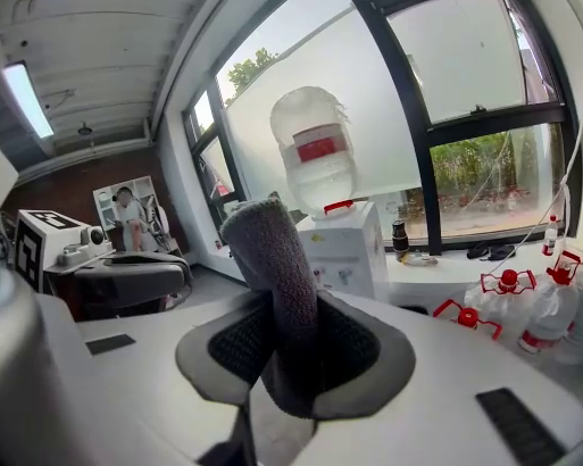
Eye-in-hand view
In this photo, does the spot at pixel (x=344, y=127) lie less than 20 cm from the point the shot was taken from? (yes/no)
no

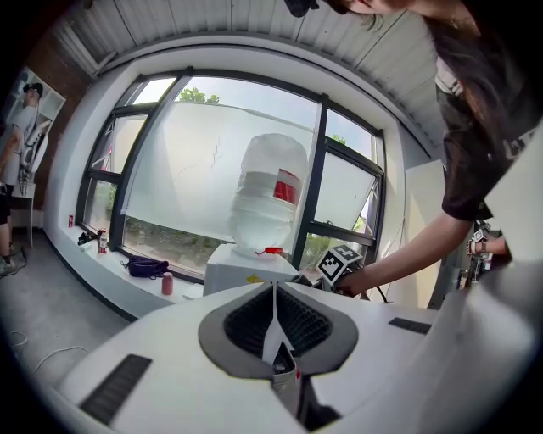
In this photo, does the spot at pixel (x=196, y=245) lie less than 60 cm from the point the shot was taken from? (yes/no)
no

